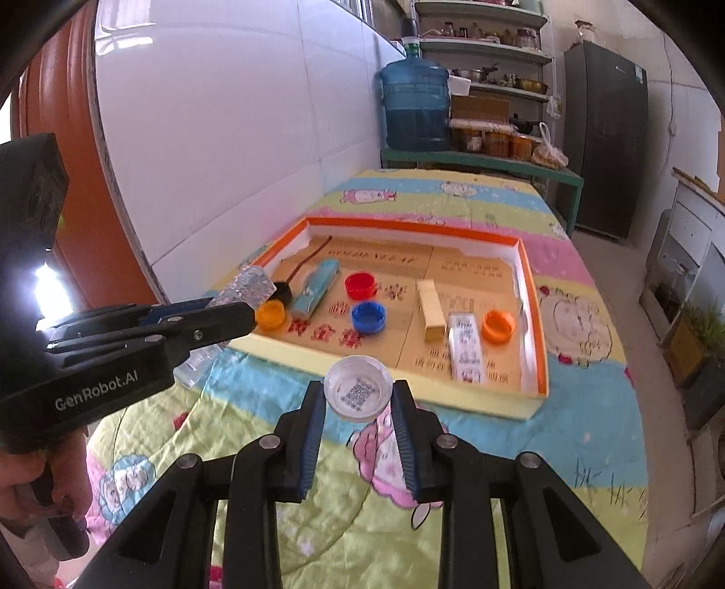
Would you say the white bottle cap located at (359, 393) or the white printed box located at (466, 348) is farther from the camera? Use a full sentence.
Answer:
Of the white bottle cap located at (359, 393) and the white printed box located at (466, 348), the one sitting further away is the white printed box.
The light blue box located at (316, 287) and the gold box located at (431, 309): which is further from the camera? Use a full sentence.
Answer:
Comparing how far the light blue box located at (316, 287) and the gold box located at (431, 309) are from the camera, the farther is the light blue box.
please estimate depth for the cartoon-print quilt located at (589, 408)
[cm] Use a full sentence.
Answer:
The camera sees the cartoon-print quilt located at (589, 408) at a depth of 15.9 centimeters.
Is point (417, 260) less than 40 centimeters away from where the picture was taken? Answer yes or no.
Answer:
Yes
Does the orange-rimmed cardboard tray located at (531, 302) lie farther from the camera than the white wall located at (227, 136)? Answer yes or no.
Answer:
No
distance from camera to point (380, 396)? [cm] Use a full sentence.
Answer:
From where the picture was taken, point (380, 396) is about 11.7 centimeters away.
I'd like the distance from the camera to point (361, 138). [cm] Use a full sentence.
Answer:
The estimated depth of point (361, 138) from the camera is 74.1 centimeters.
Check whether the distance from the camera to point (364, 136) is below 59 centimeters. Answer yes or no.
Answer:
No
